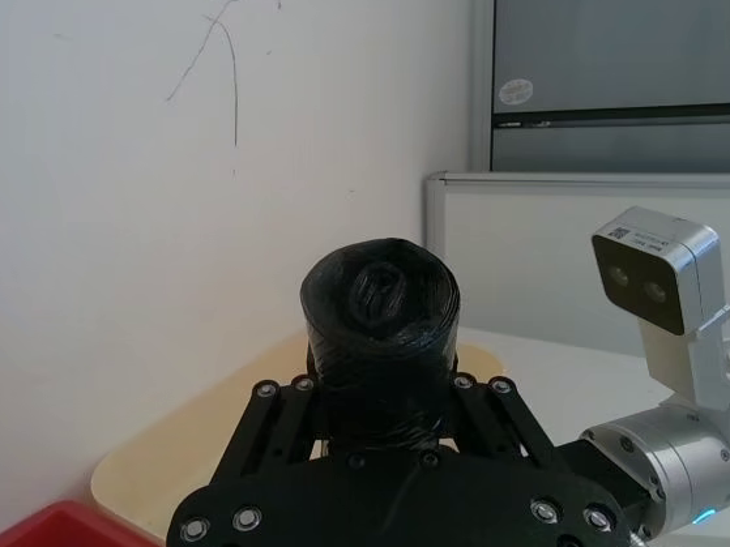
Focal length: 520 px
1. Camera-to-pixel (x=334, y=72) range? Round it.
About 0.61 meters
2. Which lies at the greater depth: pixel (x=607, y=203) or pixel (x=42, y=545)?
Pixel (x=607, y=203)
3. Which is at less depth: pixel (x=681, y=63) or pixel (x=671, y=188)?
Pixel (x=671, y=188)
4. How far back from the lens is pixel (x=679, y=154)? Round it.
About 1.18 meters
5. what depth is pixel (x=58, y=422) at
Round it.
About 0.37 meters
